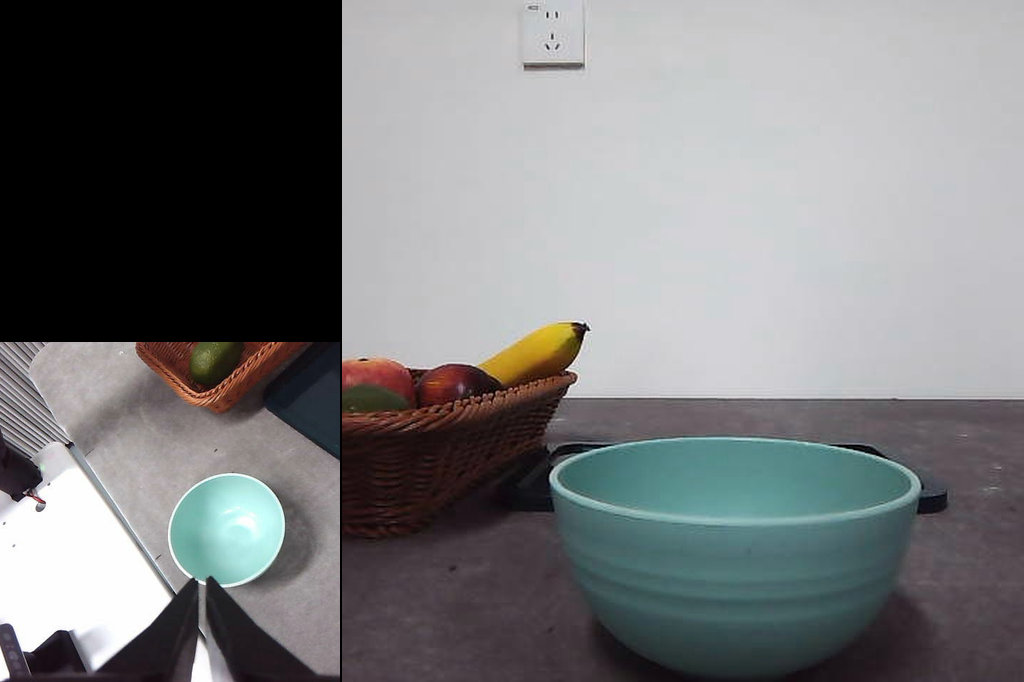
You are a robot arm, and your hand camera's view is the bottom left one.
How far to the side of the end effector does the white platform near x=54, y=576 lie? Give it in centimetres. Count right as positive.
-19.8
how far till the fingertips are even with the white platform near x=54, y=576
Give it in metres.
0.268
